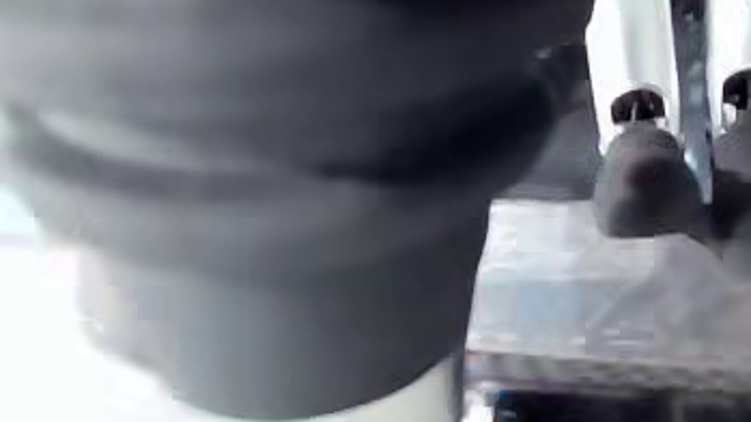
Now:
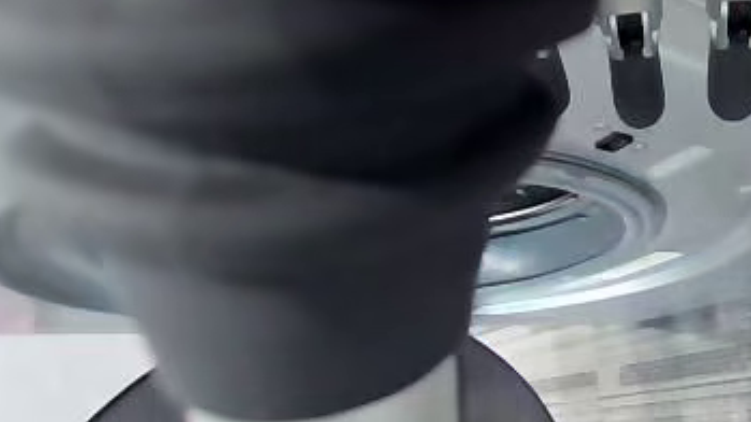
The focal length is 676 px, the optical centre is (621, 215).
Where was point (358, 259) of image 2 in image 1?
on the gripper
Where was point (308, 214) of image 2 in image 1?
on the gripper
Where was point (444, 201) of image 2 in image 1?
on the gripper
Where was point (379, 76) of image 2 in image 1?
on the gripper
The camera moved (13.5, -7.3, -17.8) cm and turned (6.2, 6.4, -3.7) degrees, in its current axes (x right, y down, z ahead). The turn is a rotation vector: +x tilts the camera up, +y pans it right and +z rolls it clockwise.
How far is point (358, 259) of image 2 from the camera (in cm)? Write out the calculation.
In image 1: it moves with the camera, so can't triangulate
Estimated depth ~ 6.0 cm
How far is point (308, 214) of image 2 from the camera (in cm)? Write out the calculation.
In image 1: it moves with the camera, so can't triangulate
Estimated depth ~ 5.6 cm
